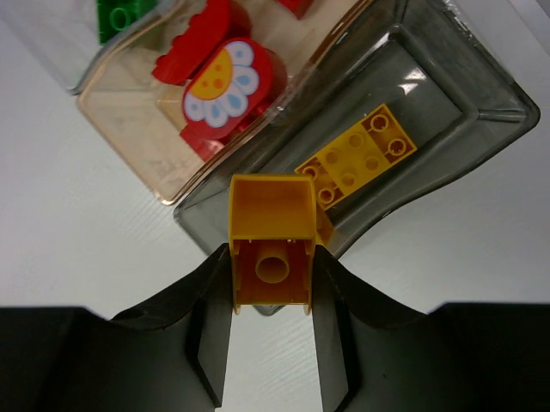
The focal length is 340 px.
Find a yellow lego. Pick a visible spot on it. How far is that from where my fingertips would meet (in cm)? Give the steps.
Where the fingertips would meet: pixel (272, 252), depth ~ 14.9 cm
Yellow lego: pixel (375, 143), depth ~ 18.6 cm
Ahead = object depth - fingertip depth = 18.6 - 14.9 = 3.7 cm
Right of the fingertips ~ 5.7 cm
Down from the fingertips ~ -5.4 cm
Total distance = sqrt(ahead**2 + right**2 + down**2) = sqrt(3.7**2 + 5.7**2 + (-5.4)**2) = 8.7 cm
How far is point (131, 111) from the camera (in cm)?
21.3
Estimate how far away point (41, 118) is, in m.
0.28
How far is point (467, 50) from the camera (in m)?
0.14
